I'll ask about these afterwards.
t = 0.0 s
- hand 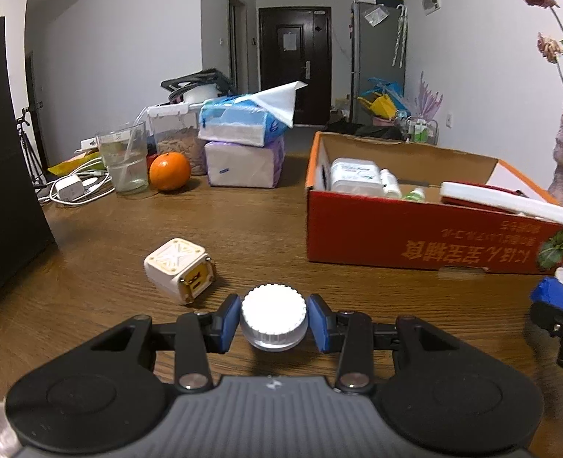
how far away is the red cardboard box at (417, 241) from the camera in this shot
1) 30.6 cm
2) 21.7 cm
2
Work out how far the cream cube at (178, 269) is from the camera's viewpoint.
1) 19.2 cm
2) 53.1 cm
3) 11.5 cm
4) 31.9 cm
1
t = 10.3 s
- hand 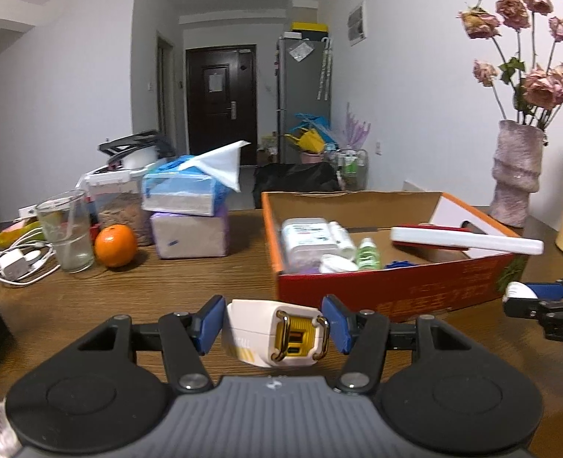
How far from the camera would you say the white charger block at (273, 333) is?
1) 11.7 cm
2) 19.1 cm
1
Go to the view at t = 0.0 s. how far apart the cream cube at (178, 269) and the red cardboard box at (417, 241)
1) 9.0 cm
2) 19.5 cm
2
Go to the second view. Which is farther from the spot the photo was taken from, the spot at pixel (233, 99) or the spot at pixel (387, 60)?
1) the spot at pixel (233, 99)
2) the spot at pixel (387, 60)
1
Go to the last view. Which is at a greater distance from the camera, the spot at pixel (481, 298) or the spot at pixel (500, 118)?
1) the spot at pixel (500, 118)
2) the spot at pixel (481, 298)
1
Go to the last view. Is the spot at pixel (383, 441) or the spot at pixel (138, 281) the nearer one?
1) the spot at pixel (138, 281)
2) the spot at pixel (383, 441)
2
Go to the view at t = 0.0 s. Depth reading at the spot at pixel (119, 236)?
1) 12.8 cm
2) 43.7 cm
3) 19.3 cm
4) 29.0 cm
4
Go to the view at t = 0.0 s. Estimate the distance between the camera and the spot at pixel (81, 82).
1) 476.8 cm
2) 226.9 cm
2
